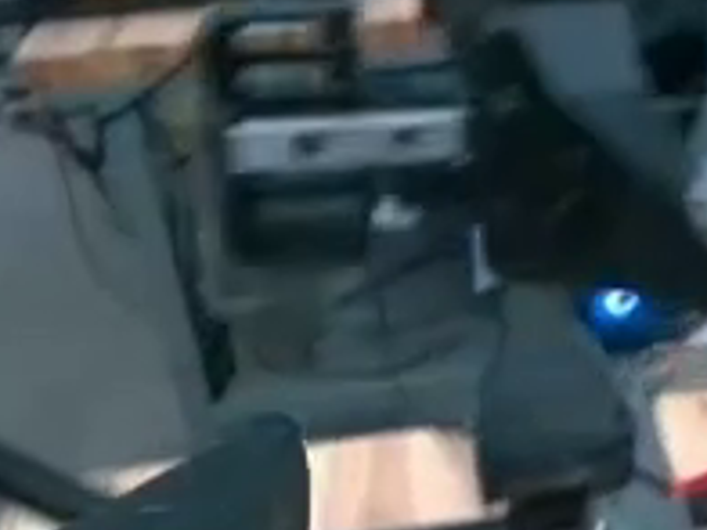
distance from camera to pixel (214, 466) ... 9 centimeters.
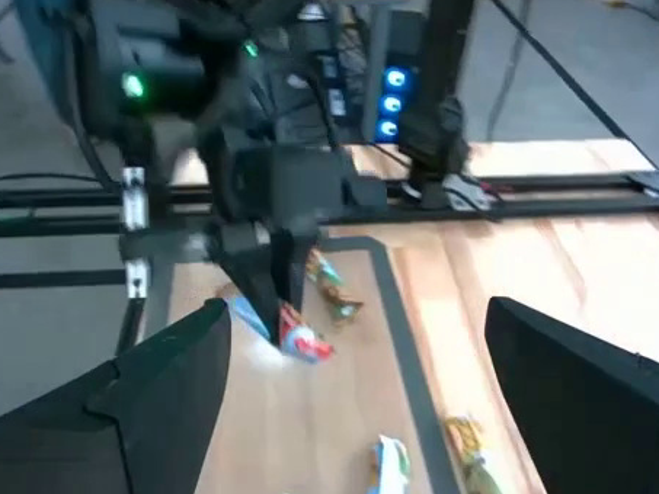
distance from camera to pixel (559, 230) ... 66 centimeters.
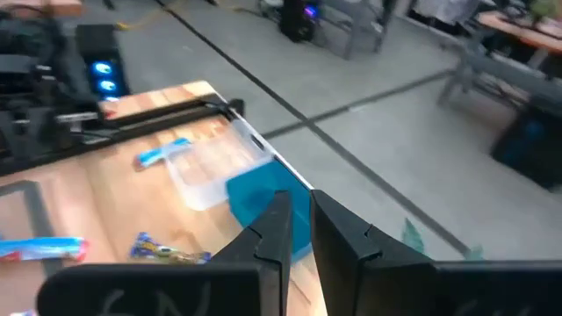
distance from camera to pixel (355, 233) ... 7 centimeters.
